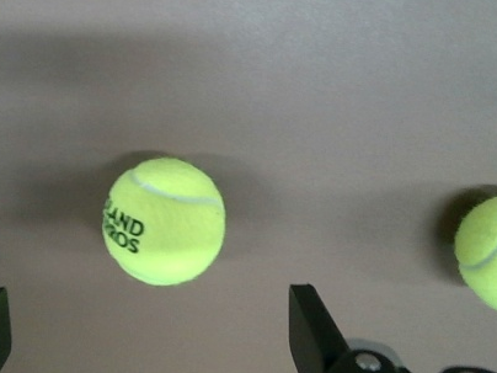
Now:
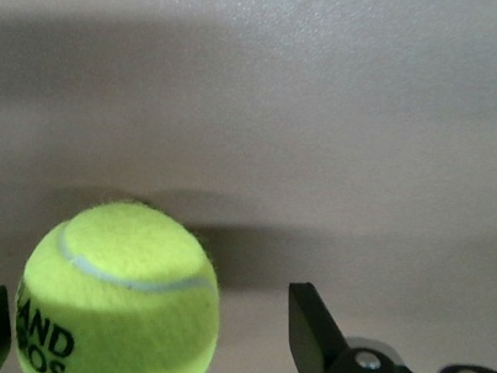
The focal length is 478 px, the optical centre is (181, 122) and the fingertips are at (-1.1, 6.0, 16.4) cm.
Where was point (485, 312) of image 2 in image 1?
[401, 237]
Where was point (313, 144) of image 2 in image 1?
[285, 125]
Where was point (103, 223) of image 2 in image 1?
[158, 166]
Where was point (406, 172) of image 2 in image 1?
[346, 144]
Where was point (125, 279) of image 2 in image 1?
[172, 195]
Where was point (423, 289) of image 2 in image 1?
[359, 222]
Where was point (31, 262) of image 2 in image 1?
[115, 188]
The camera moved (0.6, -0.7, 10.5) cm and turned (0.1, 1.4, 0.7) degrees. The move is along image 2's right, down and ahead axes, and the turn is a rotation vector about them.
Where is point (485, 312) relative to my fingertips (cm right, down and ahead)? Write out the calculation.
Match in image 1: (401, 237)
Lens distortion: small
With the camera's turn undone = (401, 237) rotated by (-0.1, -1.4, -0.7) degrees = (388, 234)
Shift in x = 388 - 485 = -97 px
Pixels from centre = 388 - 181 = 207 px
Depth = (focal length * move right - pixels from centre * move ahead) / shift = (478 * 0.6 - 207 * 10.5) / (-97) = (286.8 - 2173.5) / (-97) = -1886.7 / (-97) = 19.5 cm
Right of the camera ≈ 12.6 cm
Down from the camera ≈ 7.8 cm
From the fingertips = (right, down, depth) - fingertips = (12.6, 7.8, 19.5) - (-1.1, 6.0, 16.4) = (13.7, 1.8, 3.1) cm
Between the fingers? no
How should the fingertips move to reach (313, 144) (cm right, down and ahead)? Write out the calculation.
Match in image 1: (285, 125)
Lens distortion: small
With the camera's turn undone = (285, 125) rotated by (-0.1, -1.4, -0.7) degrees = (273, 125)
Shift in x = 273 - 313 = -40 px
Pixels from centre = 273 - 181 = 92 px
Depth = (focal length * move right - pixels from centre * move ahead) / shift = (478 * 0.6 - 92 * 10.5) / (-40) = (286.8 - 966) / (-40) = -679.2 / (-40) = 17.0 cm
Right of the camera = (x - centre x) * depth / focal length = (313 - 181) * 17.0 / 478 = 4.7 cm
Down from the camera = (y - centre y) * depth / focal length = (144 - 122) * 17.0 / 478 = 0.8 cm
From the fingertips = (right, down, depth) - fingertips = (4.7, 0.8, 17.0) - (-1.1, 6.0, 16.4) = (5.8, -5.2, 0.6) cm
Between the fingers? no
